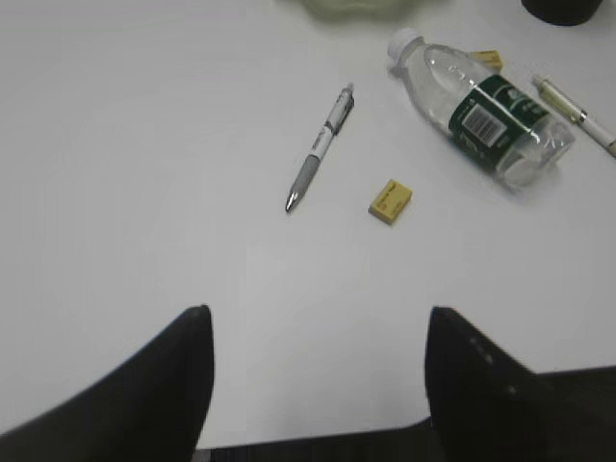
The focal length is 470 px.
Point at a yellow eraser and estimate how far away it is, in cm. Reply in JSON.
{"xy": [395, 196], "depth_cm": 37.6}
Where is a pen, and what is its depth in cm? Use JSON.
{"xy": [345, 101], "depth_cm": 42.4}
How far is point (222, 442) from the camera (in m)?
0.30
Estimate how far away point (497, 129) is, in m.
0.36
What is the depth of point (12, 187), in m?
0.39
